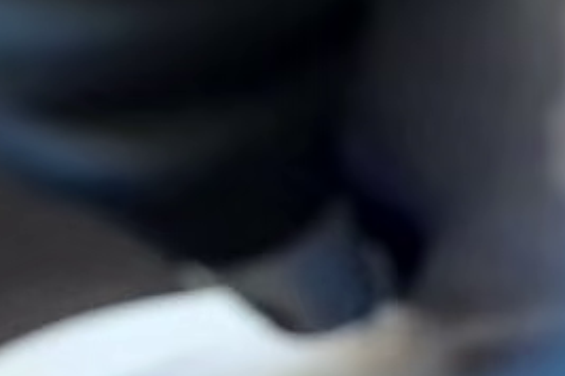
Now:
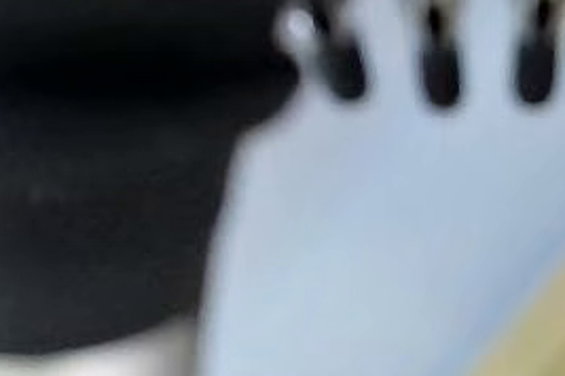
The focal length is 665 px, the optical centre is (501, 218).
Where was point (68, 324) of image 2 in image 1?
on the gripper
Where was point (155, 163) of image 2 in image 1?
on the gripper
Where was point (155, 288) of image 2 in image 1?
on the gripper
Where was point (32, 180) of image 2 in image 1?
on the gripper
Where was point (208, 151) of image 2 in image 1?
on the gripper
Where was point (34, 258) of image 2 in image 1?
on the gripper
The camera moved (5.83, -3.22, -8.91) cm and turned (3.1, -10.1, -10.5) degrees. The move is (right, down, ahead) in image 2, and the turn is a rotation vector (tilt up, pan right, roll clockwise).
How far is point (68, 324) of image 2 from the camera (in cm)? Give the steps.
In image 1: it moves with the camera, so can't triangulate
Depth ≈ 7.5 cm
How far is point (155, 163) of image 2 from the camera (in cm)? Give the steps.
In image 1: it moves with the camera, so can't triangulate
Depth ≈ 6.4 cm
